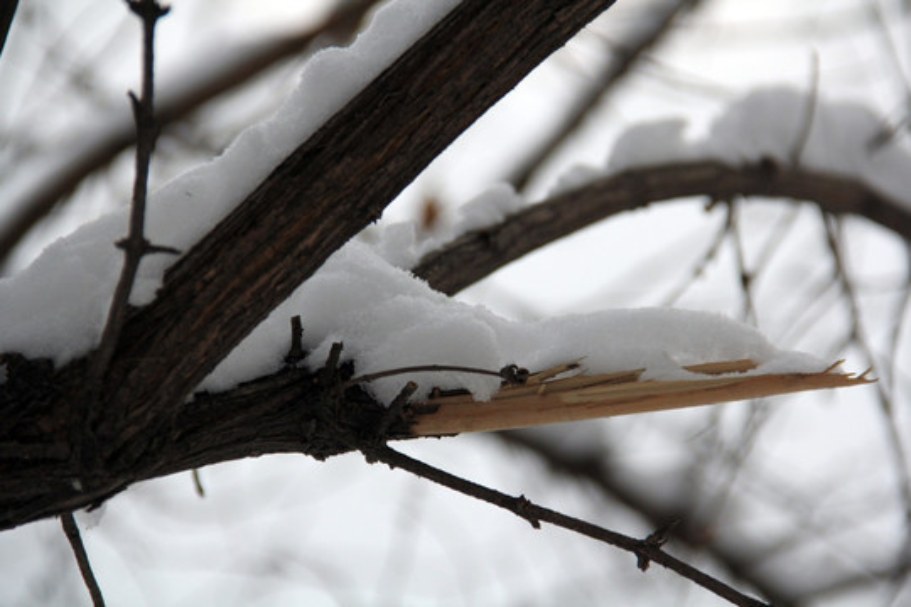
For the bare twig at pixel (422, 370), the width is 0.1 inches.
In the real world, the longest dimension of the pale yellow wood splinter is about 7.6 inches.
